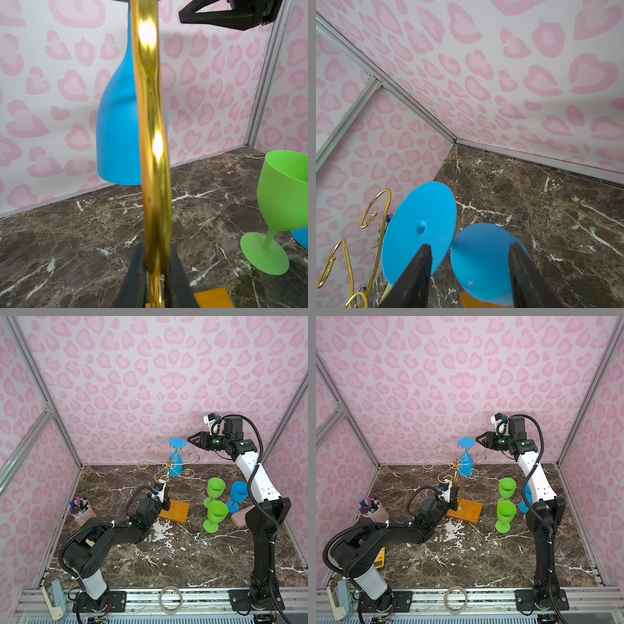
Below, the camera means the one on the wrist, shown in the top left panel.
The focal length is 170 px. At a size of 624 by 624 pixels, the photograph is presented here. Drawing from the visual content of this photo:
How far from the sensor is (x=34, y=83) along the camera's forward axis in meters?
0.344

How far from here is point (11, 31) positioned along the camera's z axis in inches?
11.95

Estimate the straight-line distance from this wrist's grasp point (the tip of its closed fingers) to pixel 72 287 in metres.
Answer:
0.244

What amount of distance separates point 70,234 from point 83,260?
0.217ft

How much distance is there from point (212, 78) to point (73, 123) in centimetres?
41.7

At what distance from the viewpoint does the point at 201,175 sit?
503mm

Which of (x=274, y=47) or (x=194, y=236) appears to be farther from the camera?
(x=274, y=47)

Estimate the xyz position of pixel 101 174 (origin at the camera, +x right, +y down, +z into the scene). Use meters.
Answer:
(-0.057, 0.021, 0.186)

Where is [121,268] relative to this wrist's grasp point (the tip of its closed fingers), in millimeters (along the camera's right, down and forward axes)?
(-53, 123, 187)

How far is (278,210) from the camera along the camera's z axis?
9.06 inches

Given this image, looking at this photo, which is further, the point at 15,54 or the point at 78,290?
the point at 15,54

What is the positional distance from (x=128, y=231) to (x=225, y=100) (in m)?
0.497

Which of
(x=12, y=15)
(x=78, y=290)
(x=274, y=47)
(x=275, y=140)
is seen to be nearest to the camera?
(x=78, y=290)

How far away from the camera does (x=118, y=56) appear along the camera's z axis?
15.58 inches

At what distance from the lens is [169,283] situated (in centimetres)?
6.7

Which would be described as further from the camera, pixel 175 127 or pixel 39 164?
pixel 175 127

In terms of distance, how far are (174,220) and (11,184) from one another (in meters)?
0.370

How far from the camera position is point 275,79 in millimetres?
610

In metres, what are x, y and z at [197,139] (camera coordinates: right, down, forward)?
(0.151, -0.049, 0.599)

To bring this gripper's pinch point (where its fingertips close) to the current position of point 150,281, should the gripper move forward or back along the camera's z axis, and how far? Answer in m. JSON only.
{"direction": "back", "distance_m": 0.024}

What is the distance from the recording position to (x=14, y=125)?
1.159 ft

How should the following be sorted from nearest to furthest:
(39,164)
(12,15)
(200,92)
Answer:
(12,15) → (39,164) → (200,92)

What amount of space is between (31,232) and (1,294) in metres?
0.103

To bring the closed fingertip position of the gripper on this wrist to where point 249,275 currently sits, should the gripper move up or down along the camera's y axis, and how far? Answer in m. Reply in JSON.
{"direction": "down", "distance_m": 0.128}

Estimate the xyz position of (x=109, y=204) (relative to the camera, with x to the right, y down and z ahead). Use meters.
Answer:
(-0.103, 0.110, 0.403)

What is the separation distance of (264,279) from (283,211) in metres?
0.119

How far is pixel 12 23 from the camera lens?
0.301 metres
